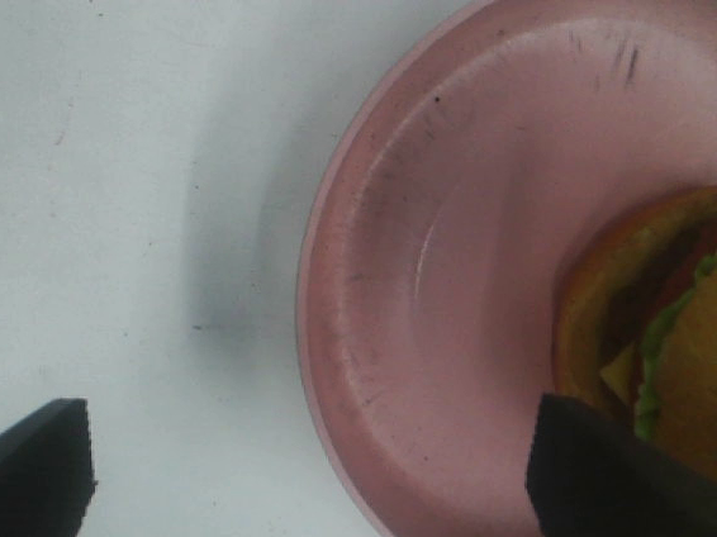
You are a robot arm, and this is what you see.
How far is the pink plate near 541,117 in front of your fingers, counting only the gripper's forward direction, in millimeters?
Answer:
~117 millimeters.
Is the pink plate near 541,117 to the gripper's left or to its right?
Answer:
Right.
